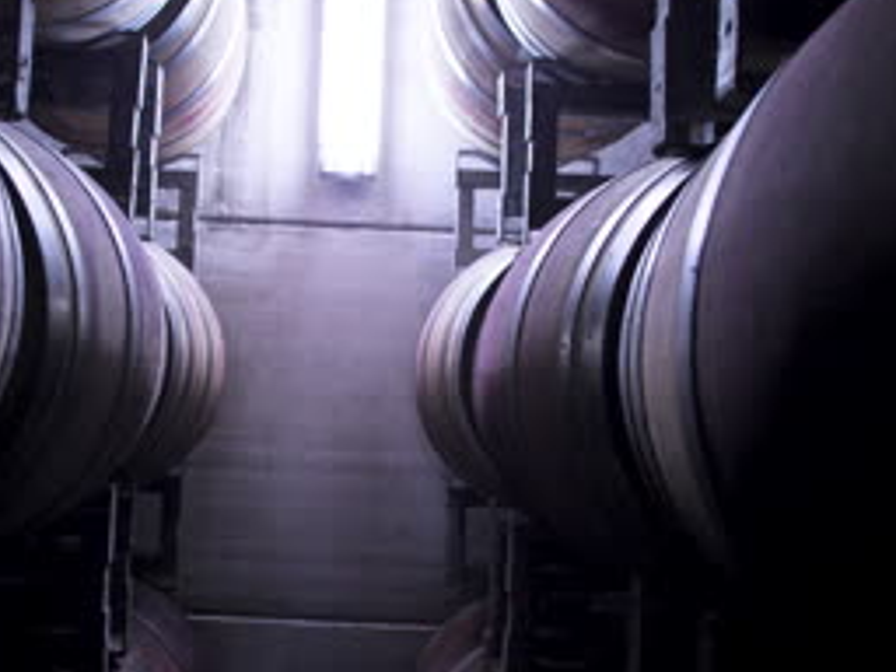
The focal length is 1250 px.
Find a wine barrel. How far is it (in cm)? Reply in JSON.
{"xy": [71, 334], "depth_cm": 219.0}
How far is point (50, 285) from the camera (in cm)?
213.4
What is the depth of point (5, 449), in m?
2.167
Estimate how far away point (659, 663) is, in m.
2.488
